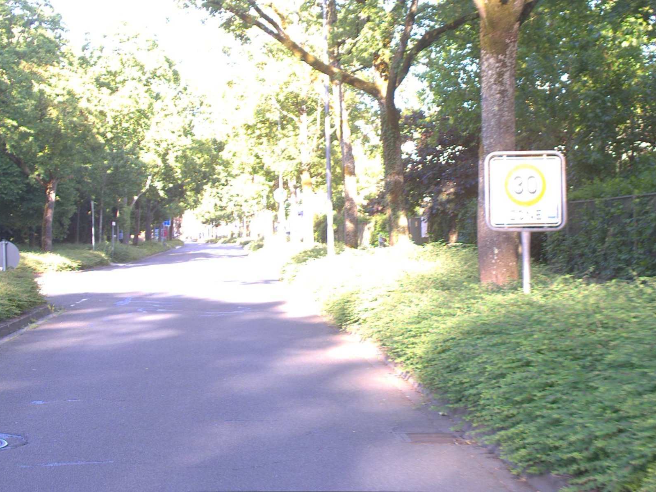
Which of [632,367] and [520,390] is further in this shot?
[520,390]

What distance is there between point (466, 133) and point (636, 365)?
38.7 metres

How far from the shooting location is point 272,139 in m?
72.5

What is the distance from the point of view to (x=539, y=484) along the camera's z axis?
326 inches

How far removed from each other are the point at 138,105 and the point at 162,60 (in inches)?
130

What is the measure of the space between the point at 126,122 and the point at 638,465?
5869 centimetres

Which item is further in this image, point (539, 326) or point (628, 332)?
point (539, 326)

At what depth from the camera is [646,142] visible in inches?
1280

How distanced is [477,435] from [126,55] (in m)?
59.1

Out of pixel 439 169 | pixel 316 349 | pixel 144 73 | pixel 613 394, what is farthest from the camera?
pixel 144 73

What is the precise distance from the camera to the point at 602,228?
92.3 feet

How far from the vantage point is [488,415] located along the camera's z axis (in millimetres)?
10441

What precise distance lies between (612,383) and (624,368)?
114 millimetres

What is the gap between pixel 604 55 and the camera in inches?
1371

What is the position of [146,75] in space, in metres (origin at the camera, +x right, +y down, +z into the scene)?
(-8.32, -7.77, 64.18)

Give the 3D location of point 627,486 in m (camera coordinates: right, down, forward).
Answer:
(1.36, 1.09, 6.44)

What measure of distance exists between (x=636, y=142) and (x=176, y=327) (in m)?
15.0

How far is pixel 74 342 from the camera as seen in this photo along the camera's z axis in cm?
1963

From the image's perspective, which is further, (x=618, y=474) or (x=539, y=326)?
(x=539, y=326)

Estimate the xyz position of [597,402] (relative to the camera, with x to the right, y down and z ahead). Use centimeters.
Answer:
(150, 86, 784)

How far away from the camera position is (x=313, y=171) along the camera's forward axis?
57.8 meters

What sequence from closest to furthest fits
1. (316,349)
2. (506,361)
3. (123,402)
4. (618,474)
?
(618,474) < (506,361) < (123,402) < (316,349)

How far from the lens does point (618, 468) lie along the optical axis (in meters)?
7.01
